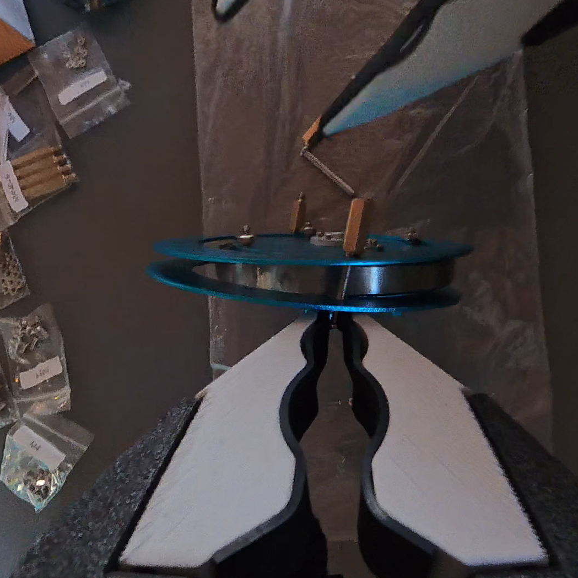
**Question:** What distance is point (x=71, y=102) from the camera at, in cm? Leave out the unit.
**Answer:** 29.2

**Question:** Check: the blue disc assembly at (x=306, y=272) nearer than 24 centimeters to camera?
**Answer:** yes

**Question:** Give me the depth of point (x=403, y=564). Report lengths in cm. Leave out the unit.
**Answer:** 6.4

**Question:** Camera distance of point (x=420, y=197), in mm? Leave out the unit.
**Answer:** 230

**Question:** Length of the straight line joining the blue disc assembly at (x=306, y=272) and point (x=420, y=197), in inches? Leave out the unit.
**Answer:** 5.2

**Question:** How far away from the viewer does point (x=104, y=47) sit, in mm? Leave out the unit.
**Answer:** 297

